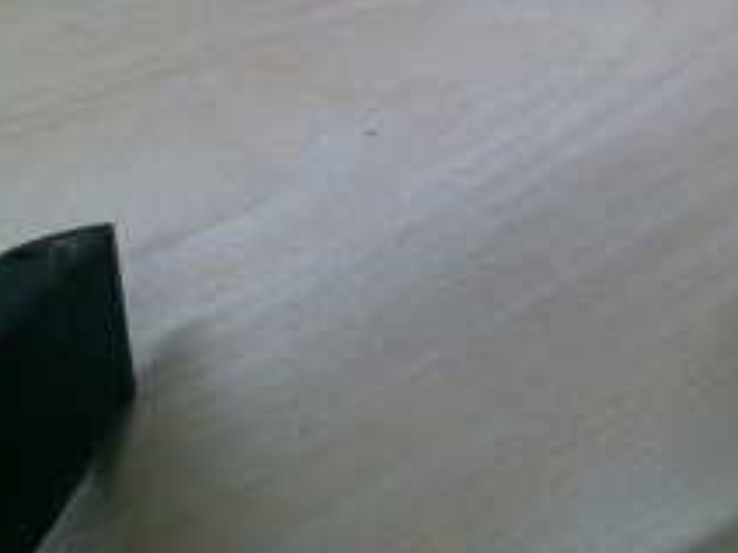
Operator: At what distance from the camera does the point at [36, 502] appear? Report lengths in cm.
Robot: 7.6 cm.
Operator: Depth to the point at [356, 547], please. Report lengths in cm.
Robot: 9.5 cm.
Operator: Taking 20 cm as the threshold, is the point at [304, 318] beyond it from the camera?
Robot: No.
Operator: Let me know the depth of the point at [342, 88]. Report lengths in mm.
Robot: 119 mm.
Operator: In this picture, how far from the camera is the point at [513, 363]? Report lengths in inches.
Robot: 4.0 in.
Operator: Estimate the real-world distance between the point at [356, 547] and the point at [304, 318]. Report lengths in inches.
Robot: 1.2 in.
